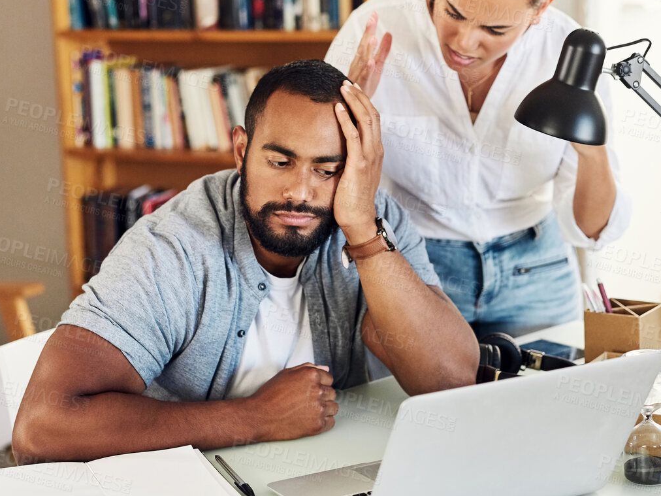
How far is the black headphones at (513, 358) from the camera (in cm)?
168.9
